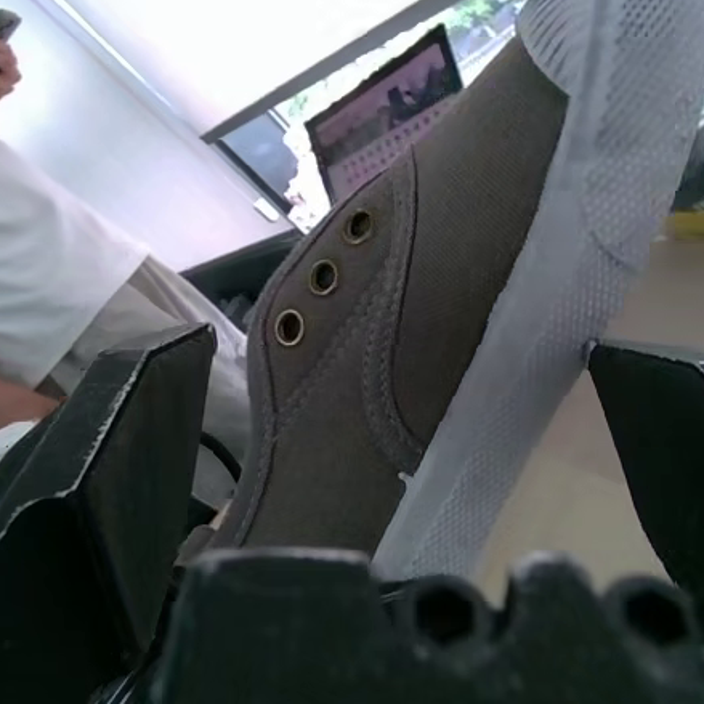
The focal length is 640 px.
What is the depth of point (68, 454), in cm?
6.2
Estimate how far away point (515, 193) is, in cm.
10.6
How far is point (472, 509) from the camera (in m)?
0.11
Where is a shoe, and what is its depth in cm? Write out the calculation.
Position in the image: (425, 326)
Opposite edges: (364, 188), (605, 322)
Size in pixels = √((605 − 364)² + (322 − 188)²) = 276 px
Physical size ≈ 5.0 cm
Distance = focal length × physical size ÷ size in pixels = 640 × 5.0 ÷ 276 = 11.6 cm
